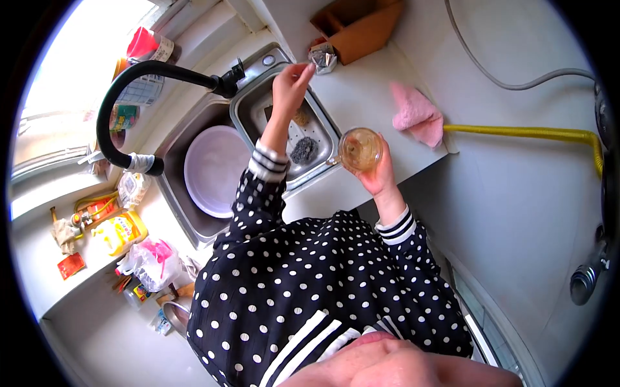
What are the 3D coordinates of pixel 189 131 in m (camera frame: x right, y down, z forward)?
(-0.454, -0.240, 0.586)

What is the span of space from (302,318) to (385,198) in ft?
0.89

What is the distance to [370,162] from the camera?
382mm

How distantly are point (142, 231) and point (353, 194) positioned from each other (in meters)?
0.85

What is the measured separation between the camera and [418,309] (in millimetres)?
206

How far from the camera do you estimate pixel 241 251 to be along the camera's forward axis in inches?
8.94

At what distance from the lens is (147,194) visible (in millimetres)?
581

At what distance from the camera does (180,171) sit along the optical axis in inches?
25.32

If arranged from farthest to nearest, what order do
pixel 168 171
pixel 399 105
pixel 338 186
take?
pixel 168 171 → pixel 338 186 → pixel 399 105

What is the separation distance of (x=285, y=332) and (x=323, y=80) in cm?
51.6

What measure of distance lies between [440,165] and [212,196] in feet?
2.67

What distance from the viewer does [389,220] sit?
0.37m

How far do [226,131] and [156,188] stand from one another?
1.168ft

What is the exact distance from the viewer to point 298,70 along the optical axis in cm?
32.1

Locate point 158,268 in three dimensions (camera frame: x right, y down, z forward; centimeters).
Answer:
(-53.4, 24.5, 49.1)

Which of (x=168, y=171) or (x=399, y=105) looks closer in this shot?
(x=399, y=105)

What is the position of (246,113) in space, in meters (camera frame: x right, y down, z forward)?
(-0.210, -0.260, 0.550)

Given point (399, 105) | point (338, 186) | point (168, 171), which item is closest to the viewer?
point (399, 105)

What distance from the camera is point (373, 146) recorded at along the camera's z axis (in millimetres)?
373

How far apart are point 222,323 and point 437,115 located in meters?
0.52

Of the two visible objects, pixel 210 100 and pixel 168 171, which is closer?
pixel 210 100

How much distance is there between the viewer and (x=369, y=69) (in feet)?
1.32
